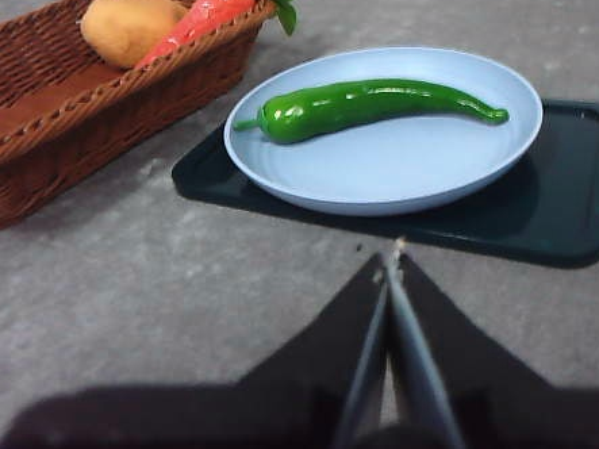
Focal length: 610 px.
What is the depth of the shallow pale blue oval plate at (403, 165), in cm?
36.5
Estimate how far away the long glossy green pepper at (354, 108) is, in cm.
40.0
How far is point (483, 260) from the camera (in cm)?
31.0
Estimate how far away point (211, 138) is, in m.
0.417
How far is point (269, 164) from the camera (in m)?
0.382
